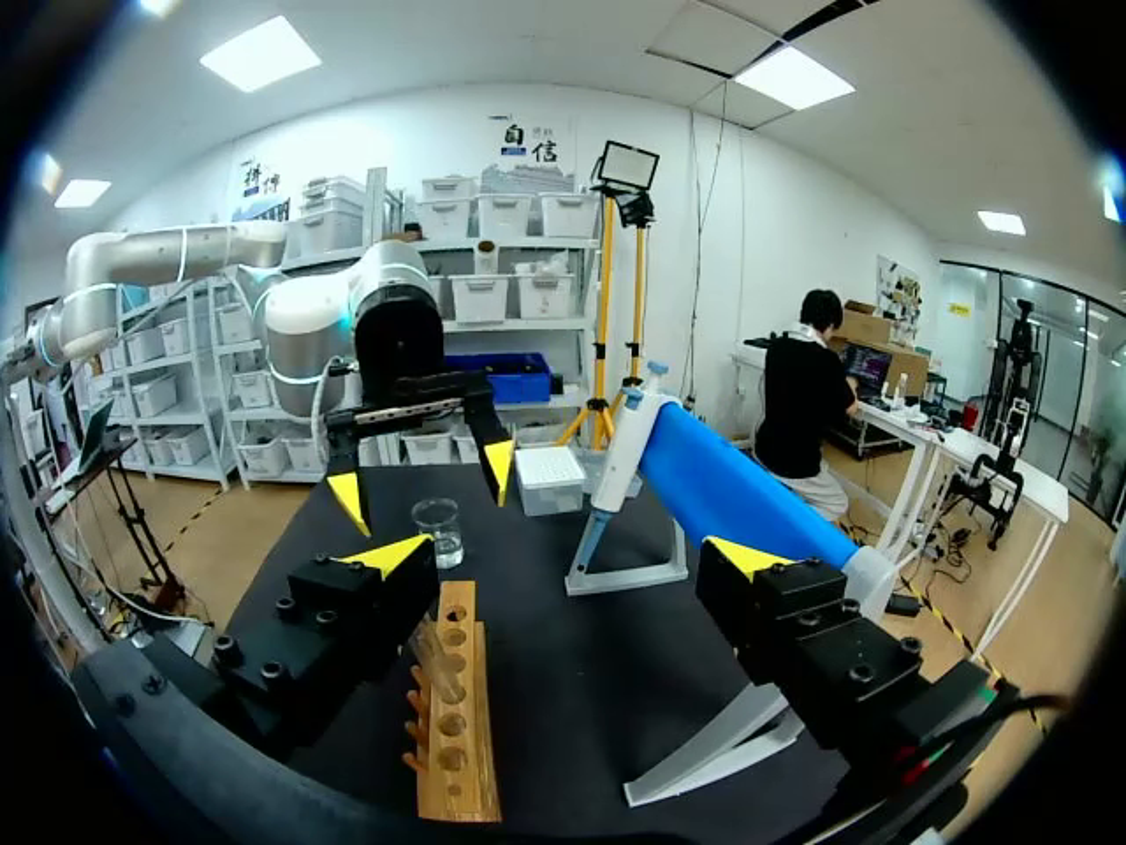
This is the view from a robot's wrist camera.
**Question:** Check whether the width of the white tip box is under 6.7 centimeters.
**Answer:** No

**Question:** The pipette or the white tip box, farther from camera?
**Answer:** white tip box

